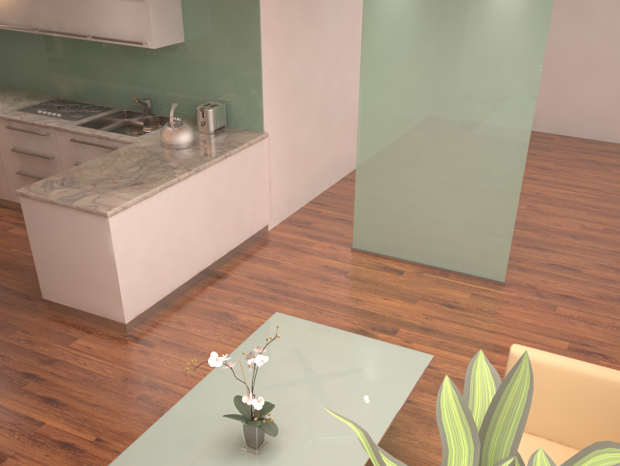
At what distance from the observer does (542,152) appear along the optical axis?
840 cm

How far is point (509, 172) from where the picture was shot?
498 cm

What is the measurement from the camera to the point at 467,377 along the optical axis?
1.03m

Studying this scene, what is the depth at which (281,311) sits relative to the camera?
493 cm

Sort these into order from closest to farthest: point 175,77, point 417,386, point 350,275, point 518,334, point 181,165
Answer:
point 417,386
point 518,334
point 181,165
point 350,275
point 175,77

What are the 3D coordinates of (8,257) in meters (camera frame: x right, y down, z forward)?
(-2.46, 0.21, 5.68)

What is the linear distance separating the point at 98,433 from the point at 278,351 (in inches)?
45.3

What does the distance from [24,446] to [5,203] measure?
3540 mm

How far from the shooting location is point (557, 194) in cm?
712

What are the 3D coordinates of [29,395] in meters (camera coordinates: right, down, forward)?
(-1.66, 0.96, 4.02)

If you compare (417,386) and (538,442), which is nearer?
(538,442)

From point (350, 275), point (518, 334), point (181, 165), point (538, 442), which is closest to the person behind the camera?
point (538, 442)

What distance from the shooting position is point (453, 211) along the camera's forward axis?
530 cm

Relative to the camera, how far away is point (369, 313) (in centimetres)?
492

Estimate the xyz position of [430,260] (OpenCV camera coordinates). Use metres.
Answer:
(0.98, 0.22, 5.54)

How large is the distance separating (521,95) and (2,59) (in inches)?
193

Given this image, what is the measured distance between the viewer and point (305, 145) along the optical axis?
654cm

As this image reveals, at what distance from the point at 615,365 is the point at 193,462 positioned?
9.68ft

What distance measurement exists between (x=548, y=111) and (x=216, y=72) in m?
5.05

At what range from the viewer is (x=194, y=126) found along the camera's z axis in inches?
233

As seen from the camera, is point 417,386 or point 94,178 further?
point 94,178

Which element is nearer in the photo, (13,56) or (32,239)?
(32,239)

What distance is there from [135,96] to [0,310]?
2.14 meters
